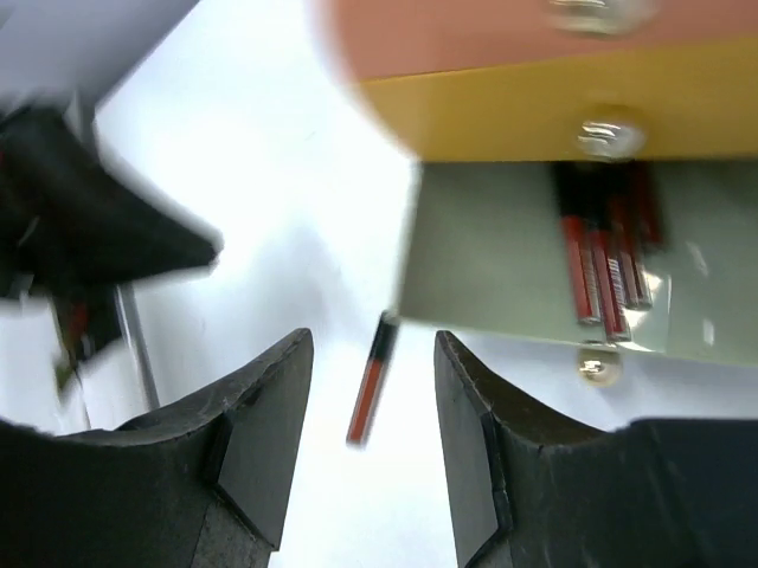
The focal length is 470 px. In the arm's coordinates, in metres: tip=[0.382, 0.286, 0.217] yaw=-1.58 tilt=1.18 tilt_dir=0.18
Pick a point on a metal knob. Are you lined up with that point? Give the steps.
Metal knob: at (617, 24)
Going straight down, the gripper lands at: (498, 376)
Gap right in the image ≈ 0.082 m
Gap up in the image ≈ 0.088 m
Image right, in the arm's axes = (cos(yaw), sin(yaw)) = (cos(-1.58), sin(-1.58)) = (-0.009, -1.000)
Image up, in the arm's axes = (-sin(yaw), cos(yaw)) = (1.000, -0.009)
Move = gap right × image right + gap up × image up = 0.082 × (-0.009, -1.000) + 0.088 × (1.000, -0.009) = (0.087, -0.083) m
Target = tip + move = (0.382, 0.286) + (0.087, -0.083) = (0.469, 0.203) m
Distance to move = √(0.087² + (-0.083)²) = 0.120 m
Lined up (within 0.02 m)? 0.120 ≥ 0.02, so no
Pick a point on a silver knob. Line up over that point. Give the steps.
Silver knob: at (604, 141)
Going straight down, the gripper lands at: (498, 376)
Gap right in the image ≈ 0.077 m
Gap up in the image ≈ 0.084 m
Image right, in the arm's axes = (cos(yaw), sin(yaw)) = (cos(-1.58), sin(-1.58)) = (-0.009, -1.000)
Image up, in the arm's axes = (-sin(yaw), cos(yaw)) = (1.000, -0.009)
Move = gap right × image right + gap up × image up = 0.077 × (-0.009, -1.000) + 0.084 × (1.000, -0.009) = (0.083, -0.078) m
Target = tip + move = (0.382, 0.286) + (0.083, -0.078) = (0.465, 0.208) m
Distance to move = √(0.083² + (-0.078)²) = 0.114 m
Lined up before the move (within 0.02 m)? 0.114 ≥ 0.02, so no
